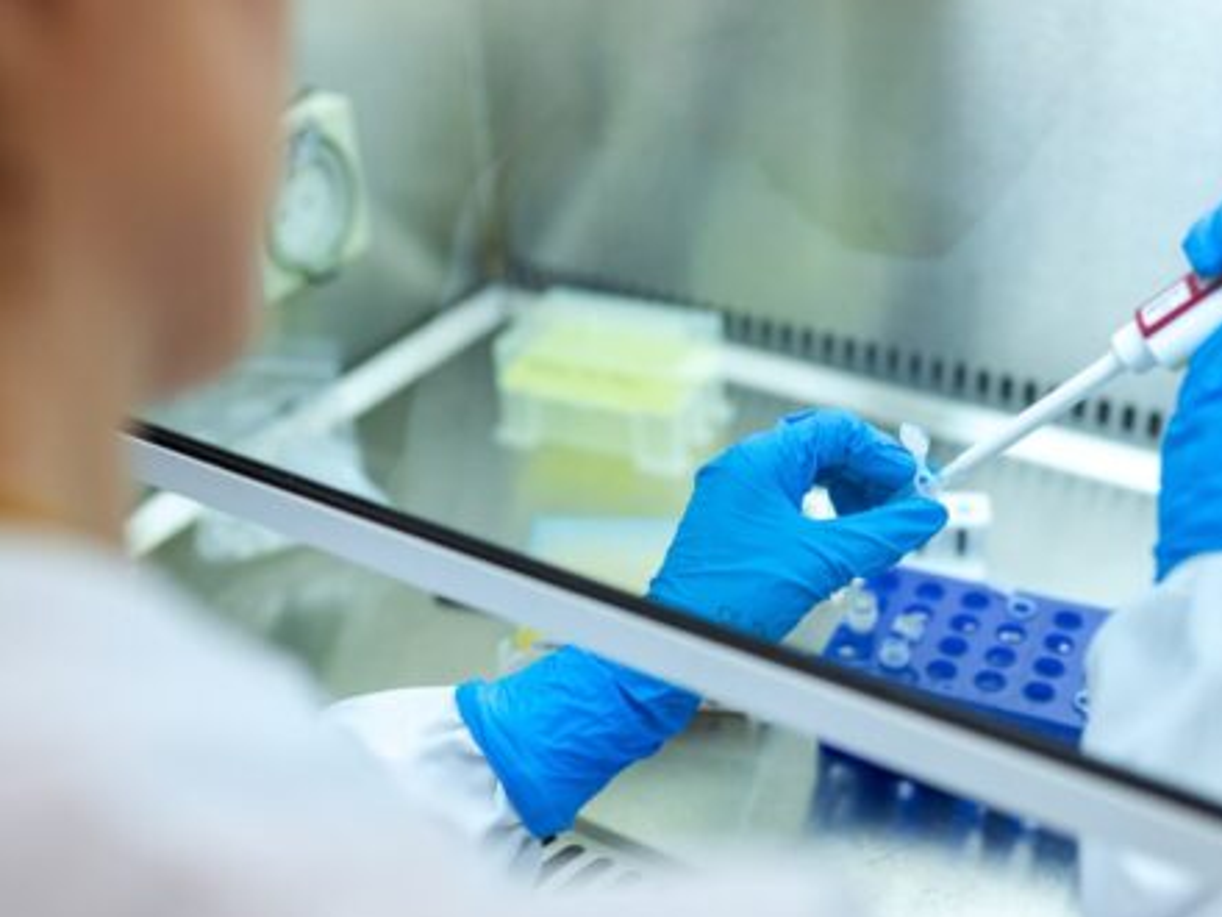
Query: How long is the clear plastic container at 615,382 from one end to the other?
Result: 0.12 m
